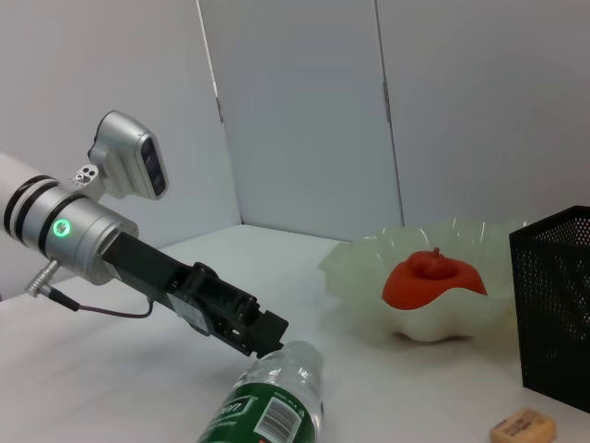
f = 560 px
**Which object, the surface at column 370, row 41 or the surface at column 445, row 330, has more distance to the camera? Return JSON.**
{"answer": "surface at column 370, row 41"}

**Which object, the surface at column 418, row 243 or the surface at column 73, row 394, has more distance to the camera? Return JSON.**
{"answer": "surface at column 418, row 243"}

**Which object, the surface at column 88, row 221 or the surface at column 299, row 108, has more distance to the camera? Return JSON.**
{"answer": "surface at column 299, row 108"}

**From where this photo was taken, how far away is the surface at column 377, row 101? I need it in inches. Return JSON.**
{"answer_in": 25.7}

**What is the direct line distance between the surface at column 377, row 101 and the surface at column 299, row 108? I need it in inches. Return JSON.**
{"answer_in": 5.9}

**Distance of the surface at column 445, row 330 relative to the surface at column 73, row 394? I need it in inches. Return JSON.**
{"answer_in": 12.5}

